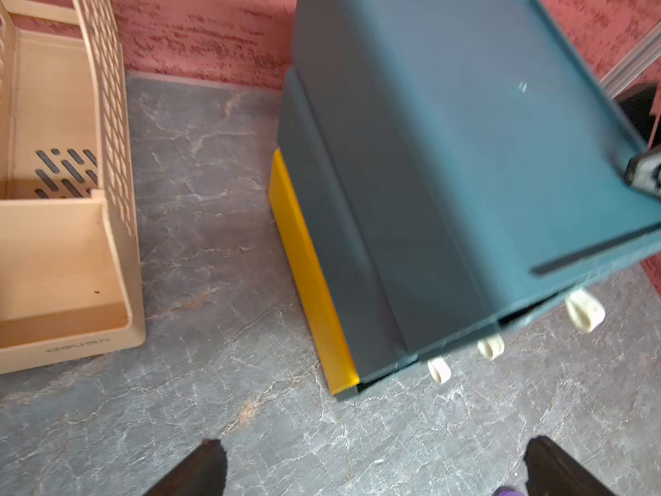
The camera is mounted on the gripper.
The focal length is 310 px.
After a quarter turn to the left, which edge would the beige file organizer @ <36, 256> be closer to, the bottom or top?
Bottom
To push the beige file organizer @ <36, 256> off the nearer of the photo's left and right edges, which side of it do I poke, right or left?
Right
